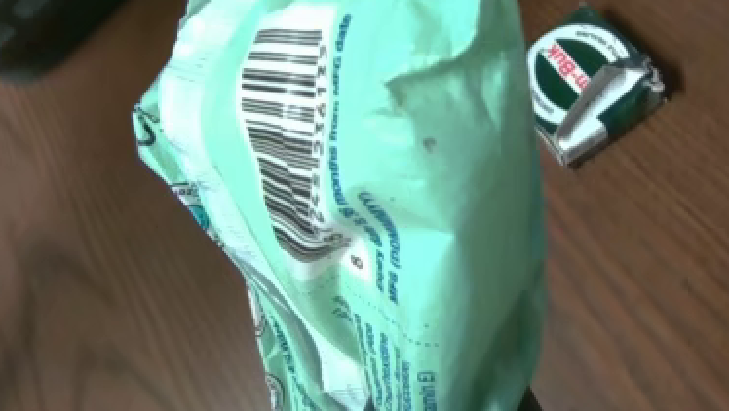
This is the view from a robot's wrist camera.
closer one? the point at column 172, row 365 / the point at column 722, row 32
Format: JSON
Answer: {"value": "point at column 722, row 32"}
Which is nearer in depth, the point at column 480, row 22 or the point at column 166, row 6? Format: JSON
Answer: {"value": "point at column 480, row 22"}
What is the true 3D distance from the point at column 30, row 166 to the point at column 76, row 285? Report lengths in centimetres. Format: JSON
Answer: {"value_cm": 10.9}
